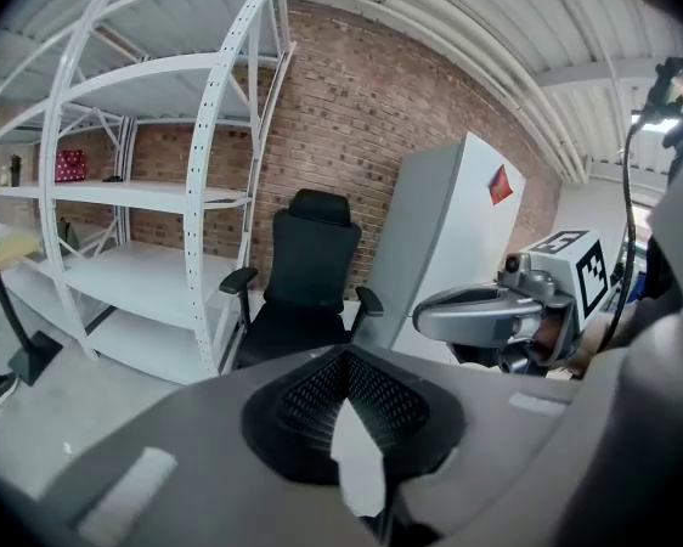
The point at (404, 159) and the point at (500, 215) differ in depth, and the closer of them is the point at (500, 215).
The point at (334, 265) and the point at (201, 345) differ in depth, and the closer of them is the point at (201, 345).
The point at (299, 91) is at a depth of 79 cm.
